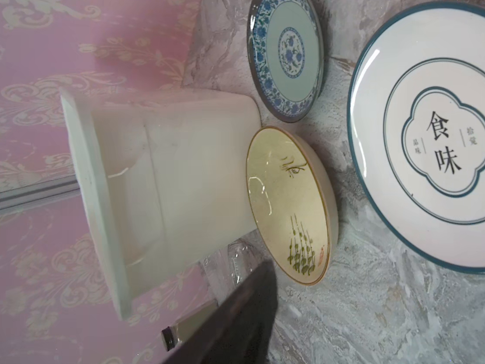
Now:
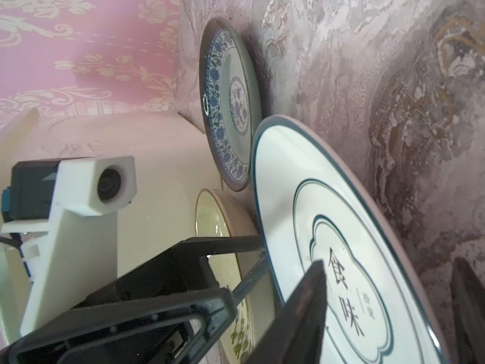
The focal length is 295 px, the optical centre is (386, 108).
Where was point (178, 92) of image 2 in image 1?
[199, 70]
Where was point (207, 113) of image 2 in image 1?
[254, 68]
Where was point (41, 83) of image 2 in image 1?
[63, 67]
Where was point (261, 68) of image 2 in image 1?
[320, 11]
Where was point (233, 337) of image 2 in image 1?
[290, 259]
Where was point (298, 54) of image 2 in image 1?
out of view
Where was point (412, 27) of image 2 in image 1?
out of view
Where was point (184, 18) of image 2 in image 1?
out of view
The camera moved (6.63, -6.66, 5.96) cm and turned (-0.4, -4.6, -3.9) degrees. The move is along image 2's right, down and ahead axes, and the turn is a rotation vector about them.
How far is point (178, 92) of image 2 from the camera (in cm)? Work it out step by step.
In image 1: (199, 70)
Lens distortion: small
With the camera's turn undone = (199, 70) rotated by (0.4, 4.6, 3.9) degrees = (233, 58)
Parallax in x = 233 − 178 = 55 px
Pixels from centre = 233 − 386 = -153 px
Depth = (focal length × move right − pixels from centre × move ahead) / parallax = (295 × 6.63 − (-153) × 5.96) / 55 = (1955.85 − (-911.88)) / 55 = 2867.73 / 55 = 52.1 cm
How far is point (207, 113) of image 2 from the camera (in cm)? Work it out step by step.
In image 1: (254, 68)
Lens distortion: small
With the camera's turn undone = (254, 68) rotated by (0.4, 4.6, 3.9) degrees = (284, 59)
Parallax in x = 284 − 207 = 77 px
Pixels from centre = 284 − 386 = -102 px
Depth = (focal length × move right − pixels from centre × move ahead) / parallax = (295 × 6.63 − (-102) × 5.96) / 77 = (1955.85 − (-607.92)) / 77 = 2563.77 / 77 = 33.3 cm
